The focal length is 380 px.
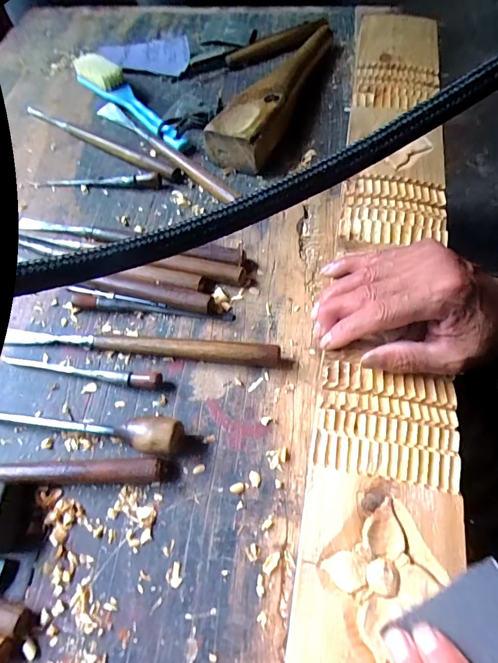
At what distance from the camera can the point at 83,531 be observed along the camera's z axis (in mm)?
279

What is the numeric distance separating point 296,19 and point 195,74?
20.9 centimetres

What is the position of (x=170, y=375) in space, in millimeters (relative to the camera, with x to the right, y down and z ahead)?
(-68, 38, 332)

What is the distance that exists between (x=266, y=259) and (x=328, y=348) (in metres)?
0.13

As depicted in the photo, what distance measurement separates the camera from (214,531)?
0.27m

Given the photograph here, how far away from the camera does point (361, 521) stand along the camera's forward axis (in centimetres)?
24.6

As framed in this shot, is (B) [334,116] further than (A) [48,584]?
Yes

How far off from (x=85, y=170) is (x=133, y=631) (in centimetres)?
45.4

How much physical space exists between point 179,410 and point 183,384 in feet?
0.07

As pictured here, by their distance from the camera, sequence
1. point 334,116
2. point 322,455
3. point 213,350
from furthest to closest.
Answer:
point 334,116 > point 213,350 > point 322,455

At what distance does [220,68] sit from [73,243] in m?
0.34

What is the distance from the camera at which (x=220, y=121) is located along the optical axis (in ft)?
1.37

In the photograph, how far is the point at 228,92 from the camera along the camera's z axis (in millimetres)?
528

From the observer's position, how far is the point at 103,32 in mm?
610

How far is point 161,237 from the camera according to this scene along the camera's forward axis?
0.41m

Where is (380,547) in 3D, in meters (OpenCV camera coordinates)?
(0.082, 0.134, 0.239)

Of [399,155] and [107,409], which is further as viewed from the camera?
[399,155]

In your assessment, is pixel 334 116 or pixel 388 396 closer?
pixel 388 396

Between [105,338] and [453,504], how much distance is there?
294 millimetres

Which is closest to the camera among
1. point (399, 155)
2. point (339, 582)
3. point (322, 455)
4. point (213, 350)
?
point (339, 582)

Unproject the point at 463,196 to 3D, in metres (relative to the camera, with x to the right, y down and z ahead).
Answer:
(0.575, -0.363, 1.032)

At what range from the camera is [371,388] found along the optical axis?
0.28 metres

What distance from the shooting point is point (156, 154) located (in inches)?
18.28
